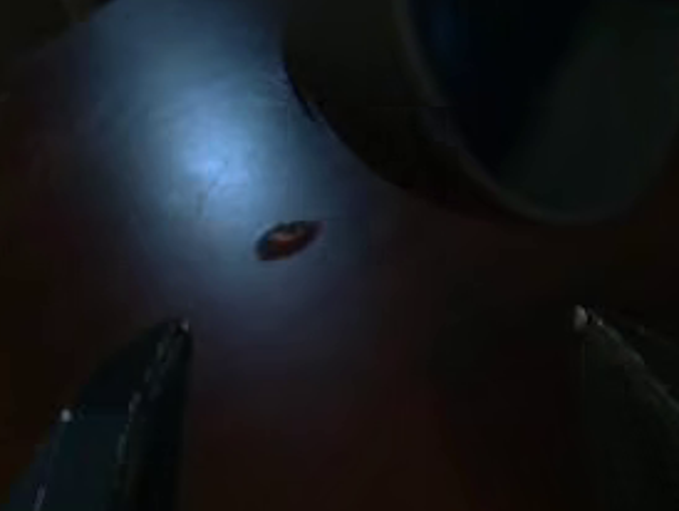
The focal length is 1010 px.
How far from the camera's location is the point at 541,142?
254 millimetres

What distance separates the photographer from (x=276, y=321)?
0.382m

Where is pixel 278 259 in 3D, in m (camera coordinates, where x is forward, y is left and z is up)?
(0.405, 0.025, -0.001)

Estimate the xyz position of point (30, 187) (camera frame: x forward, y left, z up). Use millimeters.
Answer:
(475, 148, 33)

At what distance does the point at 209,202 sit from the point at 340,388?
12.3 cm

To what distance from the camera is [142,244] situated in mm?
429

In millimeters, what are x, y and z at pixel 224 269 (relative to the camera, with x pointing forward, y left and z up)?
(407, 47, -5)

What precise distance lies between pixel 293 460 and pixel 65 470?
262 millimetres

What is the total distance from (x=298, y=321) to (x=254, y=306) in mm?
21

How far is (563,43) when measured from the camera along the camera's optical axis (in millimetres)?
260

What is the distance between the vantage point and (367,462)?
12.99 inches

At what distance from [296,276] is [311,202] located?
0.135 feet

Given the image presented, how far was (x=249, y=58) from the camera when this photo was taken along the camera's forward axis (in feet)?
1.675

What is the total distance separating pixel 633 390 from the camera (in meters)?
0.095

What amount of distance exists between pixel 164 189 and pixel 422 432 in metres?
0.181

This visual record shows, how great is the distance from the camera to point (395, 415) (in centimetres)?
34.0

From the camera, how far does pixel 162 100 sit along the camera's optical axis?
499 mm
